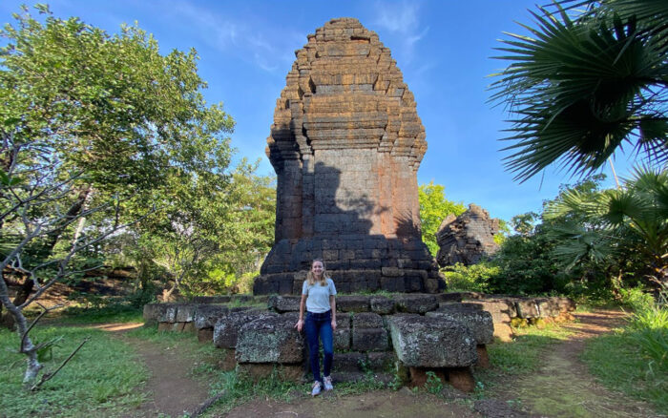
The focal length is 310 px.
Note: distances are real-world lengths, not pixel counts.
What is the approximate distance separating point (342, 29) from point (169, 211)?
327 inches

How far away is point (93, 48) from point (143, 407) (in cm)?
998

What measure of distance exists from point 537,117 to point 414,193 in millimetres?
3456

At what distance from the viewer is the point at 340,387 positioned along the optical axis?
302cm

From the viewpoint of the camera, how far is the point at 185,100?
12.1 m

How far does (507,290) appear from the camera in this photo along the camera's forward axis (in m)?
10.1

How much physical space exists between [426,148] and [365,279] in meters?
3.97

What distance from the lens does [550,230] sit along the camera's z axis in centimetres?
920

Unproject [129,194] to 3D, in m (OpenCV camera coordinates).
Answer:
(-6.17, -0.45, 9.48)

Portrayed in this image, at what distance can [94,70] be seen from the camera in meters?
8.50

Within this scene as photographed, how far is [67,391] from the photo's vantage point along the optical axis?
3137 mm

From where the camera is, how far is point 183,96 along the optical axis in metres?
12.6

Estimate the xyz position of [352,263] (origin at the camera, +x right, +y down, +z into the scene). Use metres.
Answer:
(0.37, 1.09, 6.21)

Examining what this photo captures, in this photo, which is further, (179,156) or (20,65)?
(179,156)

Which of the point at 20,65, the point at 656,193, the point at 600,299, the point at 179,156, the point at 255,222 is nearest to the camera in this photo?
the point at 656,193

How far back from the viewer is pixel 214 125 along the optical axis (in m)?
13.6

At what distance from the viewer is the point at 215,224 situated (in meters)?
12.3

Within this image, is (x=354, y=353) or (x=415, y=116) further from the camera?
(x=415, y=116)

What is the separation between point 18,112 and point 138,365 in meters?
6.70

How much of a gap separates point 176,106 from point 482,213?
604 inches

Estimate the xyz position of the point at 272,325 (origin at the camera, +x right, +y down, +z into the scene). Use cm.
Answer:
(-64, 122, 327)

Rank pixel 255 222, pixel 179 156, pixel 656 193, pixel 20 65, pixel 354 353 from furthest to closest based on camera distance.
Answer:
pixel 255 222, pixel 179 156, pixel 20 65, pixel 656 193, pixel 354 353

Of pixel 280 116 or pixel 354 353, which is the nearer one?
pixel 354 353
